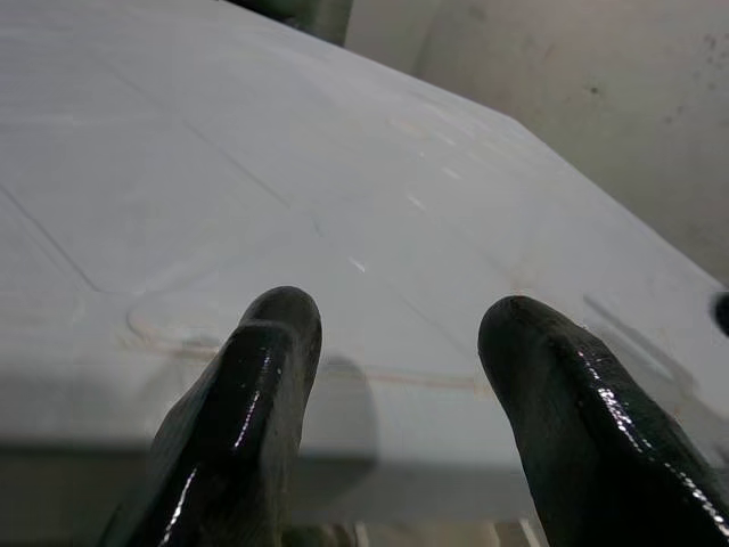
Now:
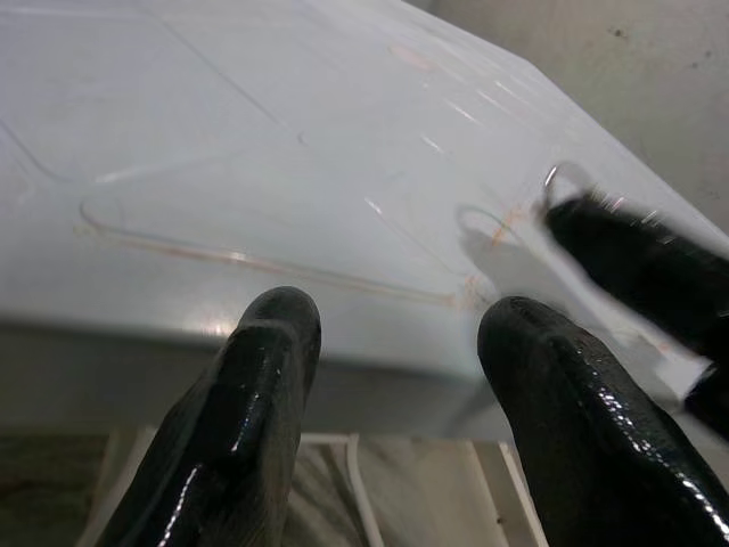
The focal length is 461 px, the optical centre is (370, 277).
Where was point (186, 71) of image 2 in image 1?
[206, 164]
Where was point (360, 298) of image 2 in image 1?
[389, 388]
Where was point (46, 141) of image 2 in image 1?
[90, 253]
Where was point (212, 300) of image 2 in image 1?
hidden
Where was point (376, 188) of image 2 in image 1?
[390, 269]
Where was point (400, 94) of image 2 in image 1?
[400, 166]
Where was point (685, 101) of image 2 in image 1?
[663, 151]
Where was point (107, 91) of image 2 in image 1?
[139, 194]
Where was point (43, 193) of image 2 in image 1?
[92, 307]
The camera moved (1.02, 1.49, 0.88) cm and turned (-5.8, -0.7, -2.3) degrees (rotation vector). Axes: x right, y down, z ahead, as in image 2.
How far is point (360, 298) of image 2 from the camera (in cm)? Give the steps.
Same point in image 1: (389, 388)
Lens distortion: small
Without the rotation = (389, 388) rotated by (5.8, 0.7, 2.3) degrees = (391, 340)
Disparity in y = 340 - 298 = 42 px
Pixels from centre = 340 - 277 = 63 px
Depth = (focal length * move down - pixels from centre * move ahead) / disparity = (461 * 1.49 - 63 * 0.88) / 42 = (686.89 - 55.44) / 42 = 631.45 / 42 = 15.0 cm
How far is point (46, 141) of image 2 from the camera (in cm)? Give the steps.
Same point in image 1: (90, 253)
Lens distortion: small
Without the rotation = (90, 253) rotated by (5.8, 0.7, 2.3) degrees = (97, 195)
Disparity in y = 195 - 141 = 54 px
Pixels from centre = 195 - 277 = -82 px
Depth = (focal length * move down - pixels from centre * move ahead) / disparity = (461 * 1.49 - (-82) * 0.88) / 54 = (686.89 - (-72.16)) / 54 = 759.05 / 54 = 14.1 cm
